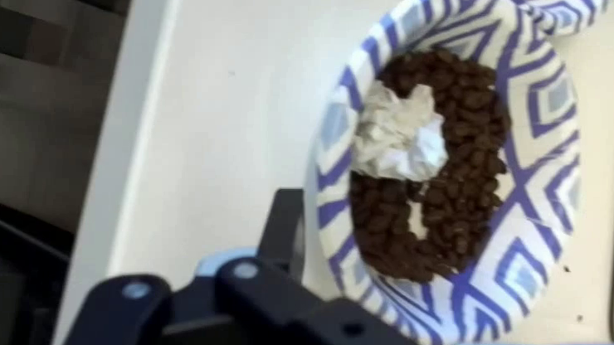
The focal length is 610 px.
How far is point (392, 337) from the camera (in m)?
0.089
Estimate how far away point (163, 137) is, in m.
0.203
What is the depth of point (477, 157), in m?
0.288
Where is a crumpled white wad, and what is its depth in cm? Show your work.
Pixel: (401, 138)
Edge pixels: (396, 179), (405, 98)
Span in pixels = √((405 - 396)² + (179 - 98)²) = 81 px
True span ≈ 3.4 cm
Depth = focal length × true span / span in pixels = 610 × 3.4 / 81 = 25.6 cm
